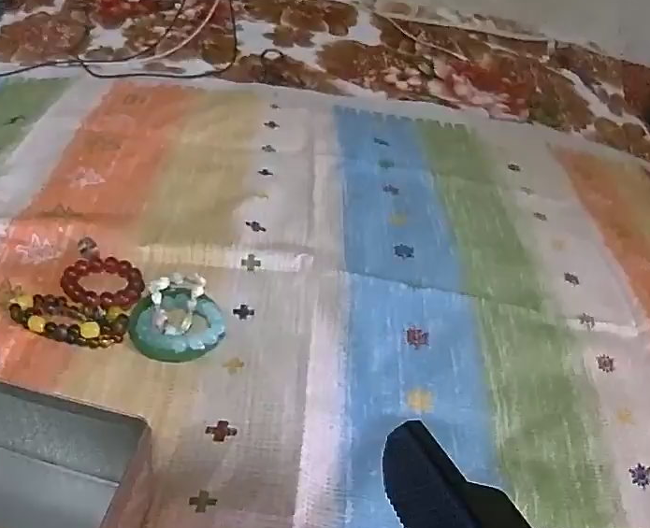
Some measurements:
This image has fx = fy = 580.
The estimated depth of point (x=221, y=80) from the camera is 81.7 centimeters.
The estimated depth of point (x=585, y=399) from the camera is 43.7 centimeters.
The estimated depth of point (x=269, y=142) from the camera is 67.9 centimeters.
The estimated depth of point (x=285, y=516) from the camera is 30.5 centimeters.
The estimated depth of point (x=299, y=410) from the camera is 37.7 centimeters.
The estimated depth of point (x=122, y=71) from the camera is 80.8 centimeters.
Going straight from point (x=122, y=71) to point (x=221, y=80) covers 15.4 centimeters.
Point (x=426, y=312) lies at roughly 48.0 centimeters from the camera.
